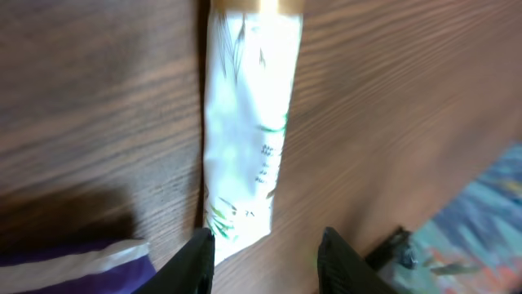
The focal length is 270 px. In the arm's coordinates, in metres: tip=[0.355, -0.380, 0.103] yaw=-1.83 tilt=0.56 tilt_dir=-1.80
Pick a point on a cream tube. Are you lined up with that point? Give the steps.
Cream tube: pixel (254, 25)
Where the gripper would land: (175, 140)
Gap right in the image: about 0.032 m
Gap up in the image: about 0.070 m
Image right, in the arm's axes = (cos(yaw), sin(yaw)) = (cos(-1.83), sin(-1.83)) = (-0.256, -0.967)
Image up, in the arm's axes = (-sin(yaw), cos(yaw)) = (0.967, -0.256)
Move = gap right * image right + gap up * image up = 0.032 * (-0.256, -0.967) + 0.070 * (0.967, -0.256) = (0.059, -0.049) m
Goal = tip + move = (0.355, -0.380) + (0.059, -0.049) = (0.414, -0.429) m
Distance to move = sqrt(0.059^2 + (-0.049)^2) = 0.077 m
Lined up (within 0.02 m)? 0.077 >= 0.02, so no
